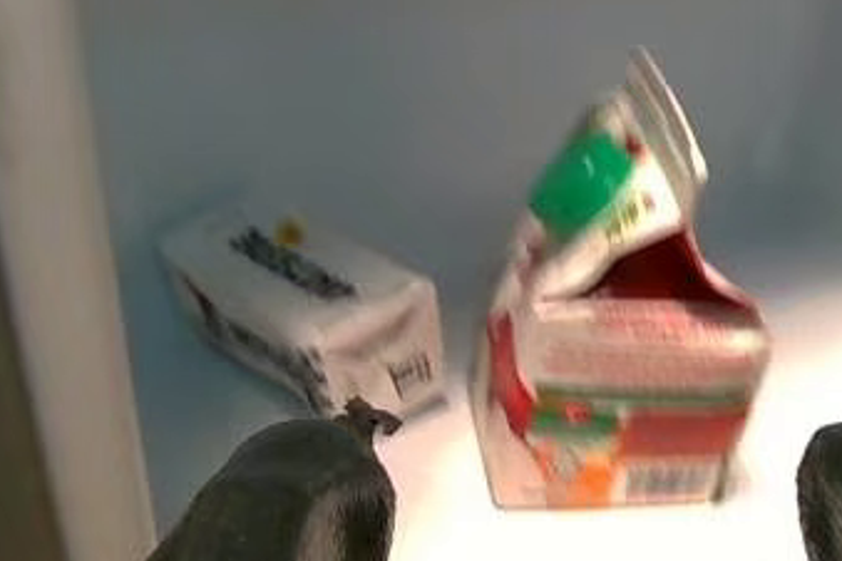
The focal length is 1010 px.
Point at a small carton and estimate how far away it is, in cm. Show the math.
Location: (624, 356)
Endpoints: (574, 505), (692, 136)
Size in pixels = √((692 − 574)² + (505 − 136)²) = 387 px
Physical size ≈ 10.8 cm
Distance from the camera = focal length × physical size / size in pixels = 1010 × 10.8 / 387 = 28.2 cm
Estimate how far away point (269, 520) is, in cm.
7.3
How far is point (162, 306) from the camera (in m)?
0.330
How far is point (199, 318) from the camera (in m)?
0.317
